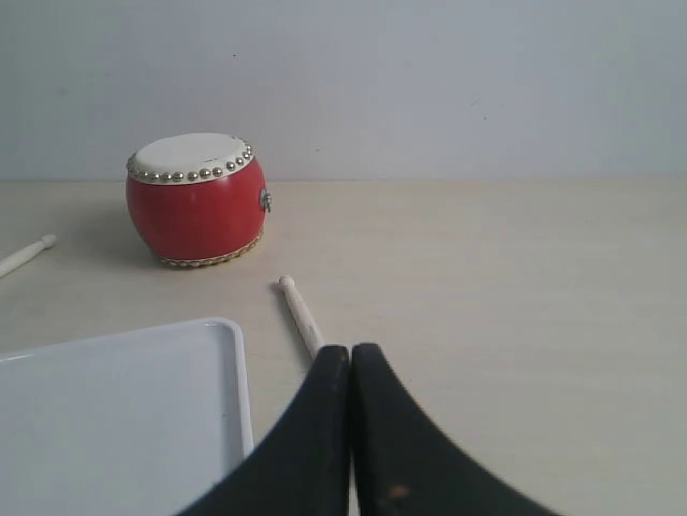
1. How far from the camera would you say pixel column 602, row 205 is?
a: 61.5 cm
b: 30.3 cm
a
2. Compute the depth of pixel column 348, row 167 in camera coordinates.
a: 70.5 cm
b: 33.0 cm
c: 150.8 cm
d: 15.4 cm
a
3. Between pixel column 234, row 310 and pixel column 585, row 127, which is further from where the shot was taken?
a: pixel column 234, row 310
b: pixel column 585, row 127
b
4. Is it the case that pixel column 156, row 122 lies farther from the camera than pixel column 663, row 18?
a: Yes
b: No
a
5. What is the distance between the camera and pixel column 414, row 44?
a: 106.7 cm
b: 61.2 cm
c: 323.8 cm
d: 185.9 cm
b
